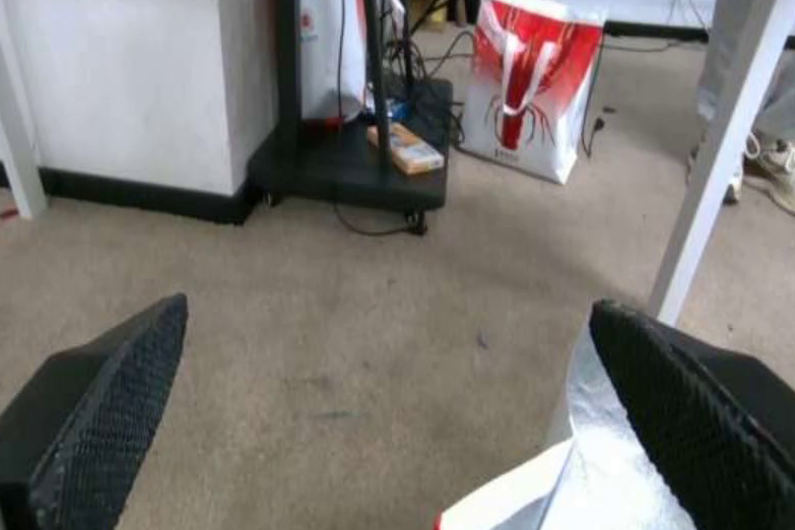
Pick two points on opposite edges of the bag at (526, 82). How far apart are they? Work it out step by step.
Physical size ≈ 27.8 cm
Edge pixels: (471, 71), (588, 96)
Size in pixels = √((588 − 471)² + (96 − 71)²) = 120 px
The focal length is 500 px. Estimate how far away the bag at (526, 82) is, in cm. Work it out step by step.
Depth = focal length × physical size / size in pixels = 500 × 27.8 / 120 = 115.8 cm
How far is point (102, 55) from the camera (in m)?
0.932
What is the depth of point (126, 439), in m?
0.089
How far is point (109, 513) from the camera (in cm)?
8.6
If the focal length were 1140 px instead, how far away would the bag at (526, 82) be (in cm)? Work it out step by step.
Depth = focal length × physical size / size in pixels = 1140 × 27.8 / 120 = 264.1 cm
